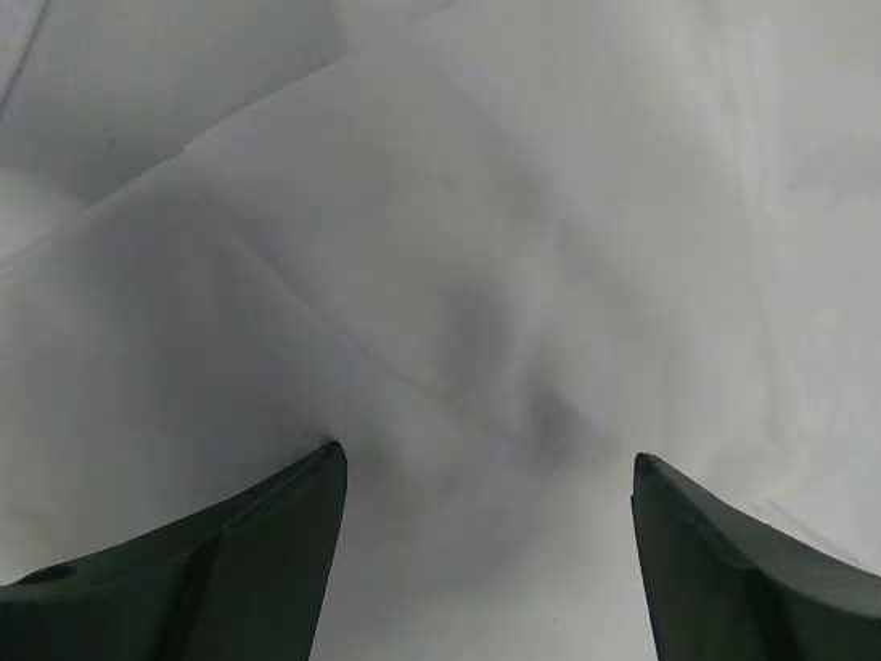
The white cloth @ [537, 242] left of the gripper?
no

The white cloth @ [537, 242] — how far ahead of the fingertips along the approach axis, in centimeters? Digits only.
4.7

